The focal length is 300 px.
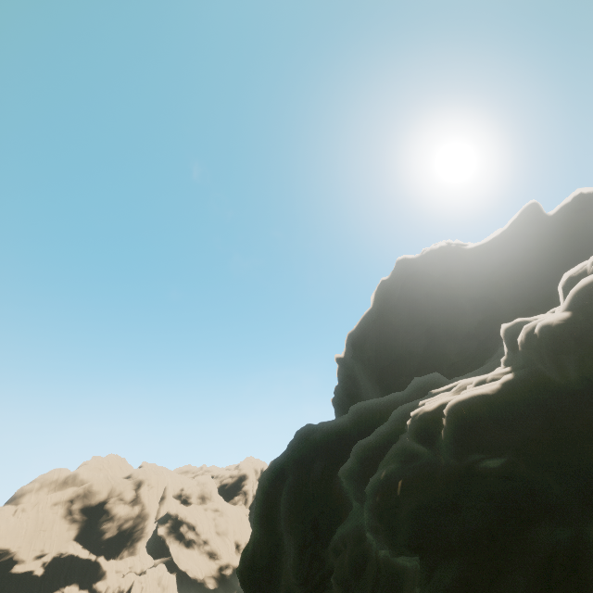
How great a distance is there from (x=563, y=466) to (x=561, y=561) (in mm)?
1984

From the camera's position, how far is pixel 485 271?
1421 inches

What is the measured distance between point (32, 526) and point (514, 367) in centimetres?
9531

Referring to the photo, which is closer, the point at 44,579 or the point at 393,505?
the point at 393,505

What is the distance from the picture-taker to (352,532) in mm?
15148

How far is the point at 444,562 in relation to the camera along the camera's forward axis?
7.50 meters

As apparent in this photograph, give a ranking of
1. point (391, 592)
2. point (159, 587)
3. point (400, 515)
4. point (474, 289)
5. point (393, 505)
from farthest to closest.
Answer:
point (159, 587), point (474, 289), point (391, 592), point (393, 505), point (400, 515)

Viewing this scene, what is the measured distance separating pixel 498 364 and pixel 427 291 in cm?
1570

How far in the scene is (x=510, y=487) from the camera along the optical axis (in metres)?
8.09

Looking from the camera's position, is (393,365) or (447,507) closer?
(447,507)

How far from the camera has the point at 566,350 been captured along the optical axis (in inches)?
309

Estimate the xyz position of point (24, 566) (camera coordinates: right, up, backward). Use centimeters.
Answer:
(-5305, -5269, -5784)

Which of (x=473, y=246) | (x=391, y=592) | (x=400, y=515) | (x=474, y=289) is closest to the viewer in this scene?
(x=400, y=515)

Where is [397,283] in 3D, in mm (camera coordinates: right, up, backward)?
(14479, 1917, -42312)

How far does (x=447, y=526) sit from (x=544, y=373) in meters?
5.13

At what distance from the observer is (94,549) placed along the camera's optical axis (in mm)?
64688

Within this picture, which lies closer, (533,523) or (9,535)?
(533,523)

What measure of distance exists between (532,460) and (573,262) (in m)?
34.8

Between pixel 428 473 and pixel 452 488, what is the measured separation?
1.15m

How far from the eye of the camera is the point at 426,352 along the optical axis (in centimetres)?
3534

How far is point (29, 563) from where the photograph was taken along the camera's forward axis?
5869cm

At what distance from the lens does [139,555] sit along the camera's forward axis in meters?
68.8

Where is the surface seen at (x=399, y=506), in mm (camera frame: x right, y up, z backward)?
(3324, -6752, -9539)
